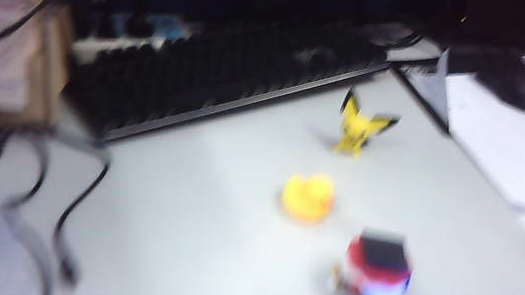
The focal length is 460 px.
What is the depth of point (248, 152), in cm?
51.4
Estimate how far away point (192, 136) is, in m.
0.52
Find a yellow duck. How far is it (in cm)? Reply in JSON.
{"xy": [309, 198], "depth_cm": 43.7}
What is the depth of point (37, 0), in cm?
45.8
